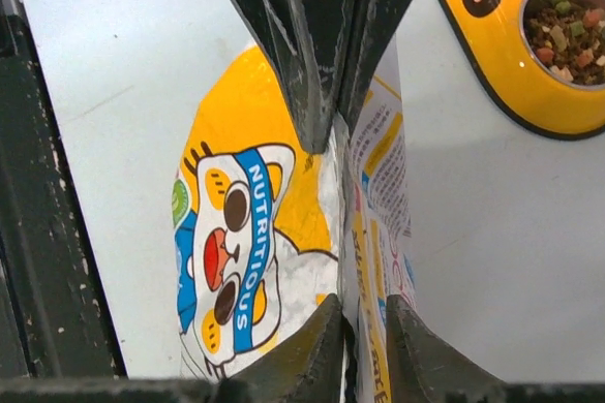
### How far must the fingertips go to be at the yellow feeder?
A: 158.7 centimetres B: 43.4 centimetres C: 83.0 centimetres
B

